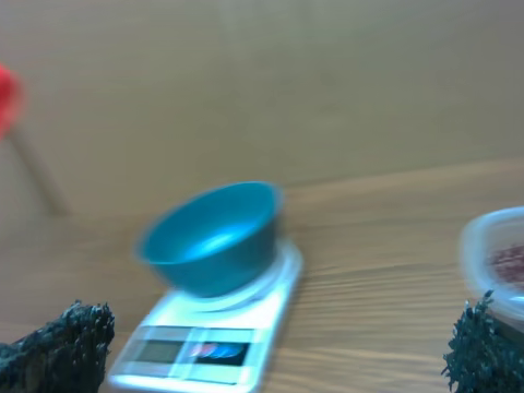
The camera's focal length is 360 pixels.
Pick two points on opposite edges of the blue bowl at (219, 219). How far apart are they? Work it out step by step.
Actual size ≈ 13.9 cm
Opposite edges: (159, 274), (280, 207)
Size in pixels = √((280 - 159)² + (274 - 207)²) = 138 px
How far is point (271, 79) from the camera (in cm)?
61.1
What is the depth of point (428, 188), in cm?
52.7
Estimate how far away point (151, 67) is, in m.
0.676
